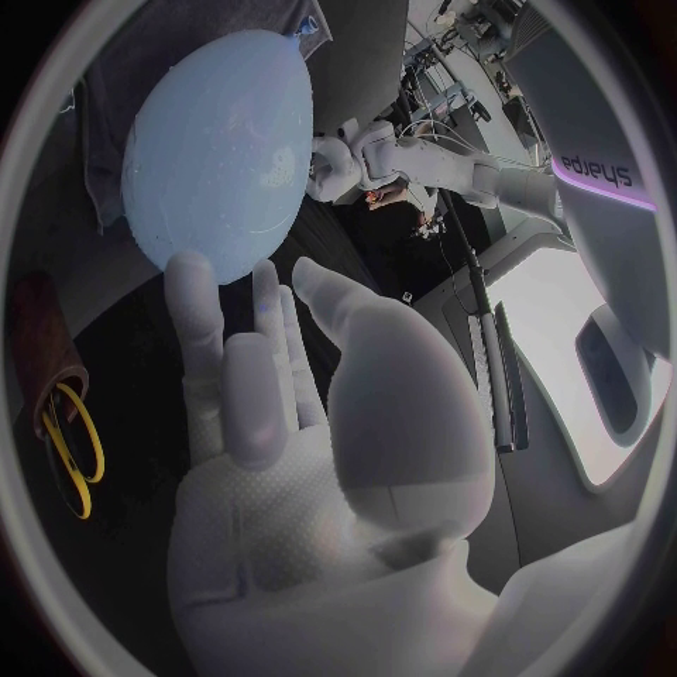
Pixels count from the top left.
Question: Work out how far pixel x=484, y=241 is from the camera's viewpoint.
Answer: 230.2 cm

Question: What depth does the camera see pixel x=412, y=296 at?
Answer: 306.6 cm

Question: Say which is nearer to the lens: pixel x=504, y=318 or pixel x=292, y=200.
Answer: pixel x=292, y=200

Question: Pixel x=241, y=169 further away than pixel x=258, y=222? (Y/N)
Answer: N

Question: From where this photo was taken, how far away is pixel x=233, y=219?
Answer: 10.8 cm

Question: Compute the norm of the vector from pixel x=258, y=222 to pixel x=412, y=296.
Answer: 330.1 cm

